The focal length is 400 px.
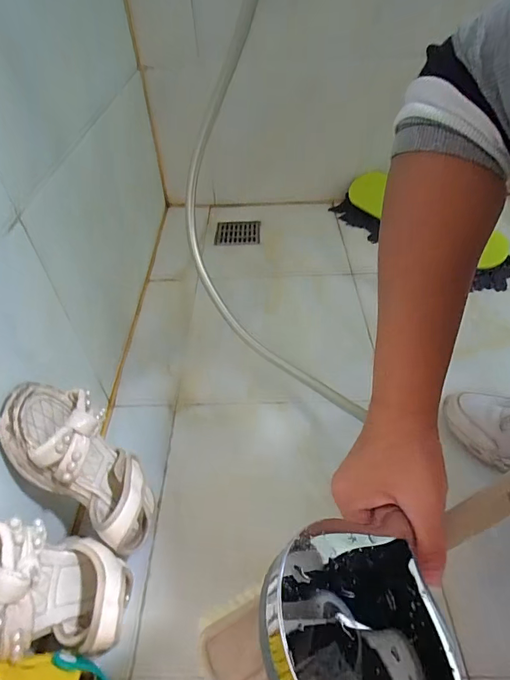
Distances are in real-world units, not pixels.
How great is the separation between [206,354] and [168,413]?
0.352 feet

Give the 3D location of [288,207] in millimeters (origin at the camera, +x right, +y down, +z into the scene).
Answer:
(82, -326, 994)

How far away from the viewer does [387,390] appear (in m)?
0.263

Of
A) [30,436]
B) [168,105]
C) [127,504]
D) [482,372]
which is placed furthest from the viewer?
[168,105]

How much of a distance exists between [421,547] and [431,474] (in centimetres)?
4.3

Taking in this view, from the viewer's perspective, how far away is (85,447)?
1.182 feet

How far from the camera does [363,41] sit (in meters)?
0.536

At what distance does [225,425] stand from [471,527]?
344 mm

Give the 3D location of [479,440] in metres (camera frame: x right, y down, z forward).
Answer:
(0.271, 0.122, 0.488)

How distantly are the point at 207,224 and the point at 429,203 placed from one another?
779 mm

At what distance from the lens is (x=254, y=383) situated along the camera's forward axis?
23.33 inches

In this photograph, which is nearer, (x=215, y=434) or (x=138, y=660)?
(x=138, y=660)

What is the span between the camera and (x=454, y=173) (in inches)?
9.01

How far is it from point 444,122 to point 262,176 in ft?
2.434

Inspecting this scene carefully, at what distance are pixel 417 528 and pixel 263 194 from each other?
0.874 m

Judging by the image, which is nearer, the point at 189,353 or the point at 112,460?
the point at 112,460

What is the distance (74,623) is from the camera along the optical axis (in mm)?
345

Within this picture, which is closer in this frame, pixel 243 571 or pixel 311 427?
pixel 243 571

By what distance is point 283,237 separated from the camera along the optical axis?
903 mm

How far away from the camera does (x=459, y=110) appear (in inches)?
8.67

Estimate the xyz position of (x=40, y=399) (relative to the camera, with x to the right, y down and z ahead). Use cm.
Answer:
(-19.7, 5.4, 37.0)

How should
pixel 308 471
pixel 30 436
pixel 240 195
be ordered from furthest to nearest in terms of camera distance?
pixel 240 195
pixel 308 471
pixel 30 436

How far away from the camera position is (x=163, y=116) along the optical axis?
88.3 cm
